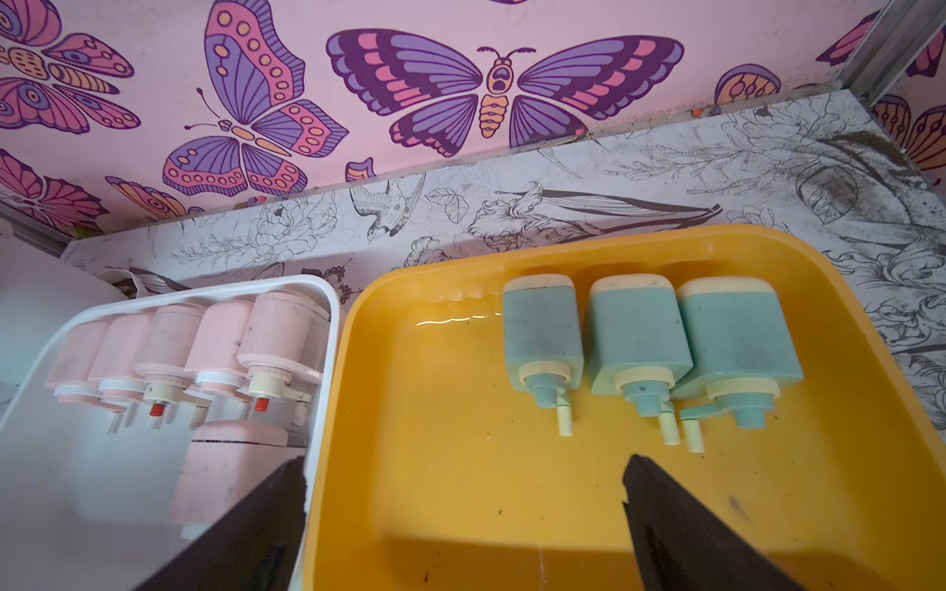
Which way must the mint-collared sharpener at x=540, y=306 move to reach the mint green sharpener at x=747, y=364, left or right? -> right
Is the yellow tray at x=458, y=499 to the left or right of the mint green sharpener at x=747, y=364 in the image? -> left
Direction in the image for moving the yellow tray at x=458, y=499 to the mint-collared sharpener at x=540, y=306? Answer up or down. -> up
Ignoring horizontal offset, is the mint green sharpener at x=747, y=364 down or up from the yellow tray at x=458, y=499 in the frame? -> up
